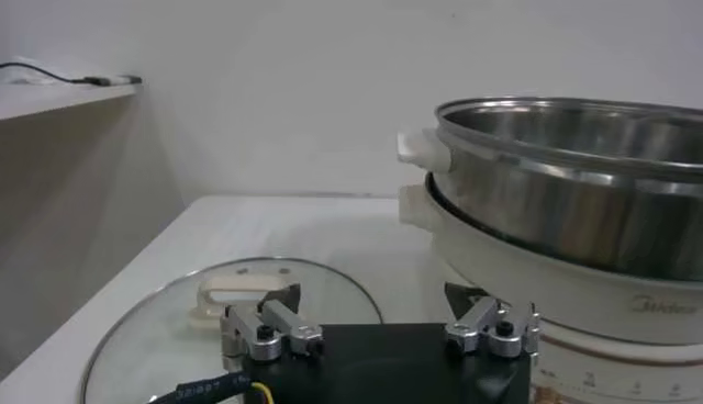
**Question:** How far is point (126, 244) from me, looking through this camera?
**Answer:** Maybe 78.7 centimetres.

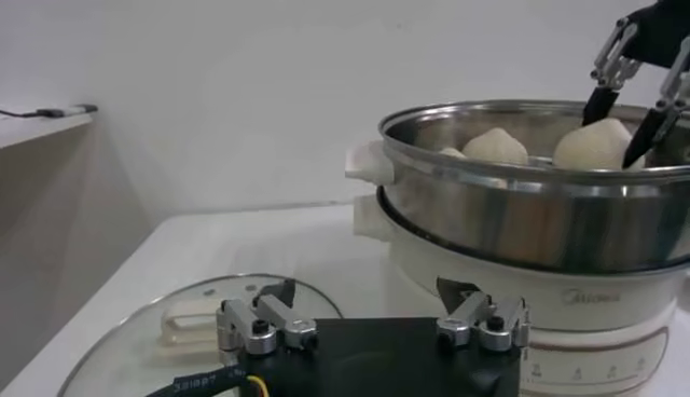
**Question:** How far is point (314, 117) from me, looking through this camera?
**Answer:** Maybe 66.5 centimetres.

